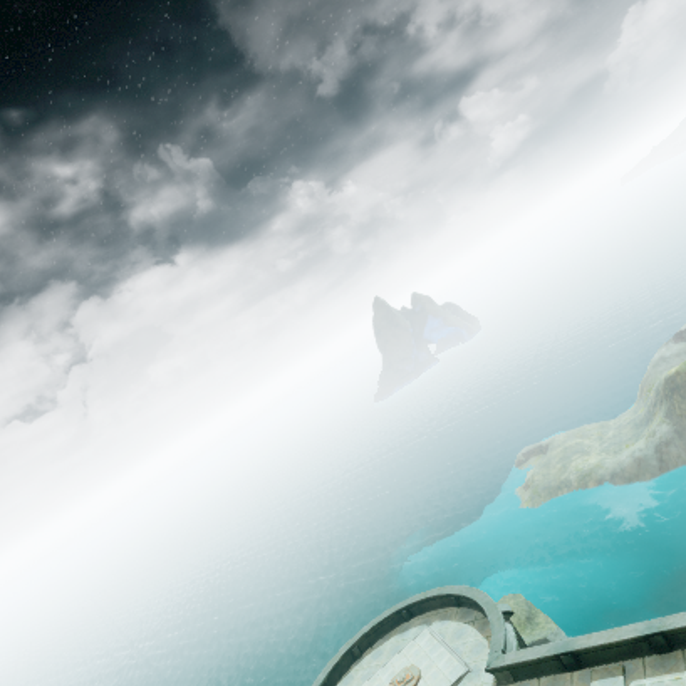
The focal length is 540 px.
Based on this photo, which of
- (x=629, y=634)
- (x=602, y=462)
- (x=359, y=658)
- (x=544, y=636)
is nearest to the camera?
(x=629, y=634)

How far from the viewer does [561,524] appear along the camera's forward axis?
189 feet

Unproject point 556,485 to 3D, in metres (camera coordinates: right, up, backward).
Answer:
(23.83, -15.63, -61.20)

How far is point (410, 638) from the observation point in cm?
3253

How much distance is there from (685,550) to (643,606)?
6.19m

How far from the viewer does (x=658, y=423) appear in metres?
54.4

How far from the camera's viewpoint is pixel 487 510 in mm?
67912

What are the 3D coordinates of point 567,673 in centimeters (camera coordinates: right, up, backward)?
(930, -1352, -2324)

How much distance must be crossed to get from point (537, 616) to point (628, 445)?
88.1ft

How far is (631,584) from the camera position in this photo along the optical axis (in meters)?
46.7

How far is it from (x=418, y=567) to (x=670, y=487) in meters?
32.1

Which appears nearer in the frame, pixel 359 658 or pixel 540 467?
pixel 359 658

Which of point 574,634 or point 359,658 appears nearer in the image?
point 359,658

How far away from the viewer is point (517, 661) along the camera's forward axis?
24.3 meters

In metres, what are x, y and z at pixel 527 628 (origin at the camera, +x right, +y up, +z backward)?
(13.02, -19.85, -39.36)

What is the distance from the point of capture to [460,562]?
6577cm

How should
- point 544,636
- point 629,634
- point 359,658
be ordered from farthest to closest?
point 544,636
point 359,658
point 629,634

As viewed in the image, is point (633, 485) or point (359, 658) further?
point (633, 485)

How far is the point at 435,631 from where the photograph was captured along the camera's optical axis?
31538 mm

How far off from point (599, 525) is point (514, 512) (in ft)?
35.0

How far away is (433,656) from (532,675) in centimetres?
664

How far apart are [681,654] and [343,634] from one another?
58243 millimetres

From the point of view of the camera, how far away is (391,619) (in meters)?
34.6
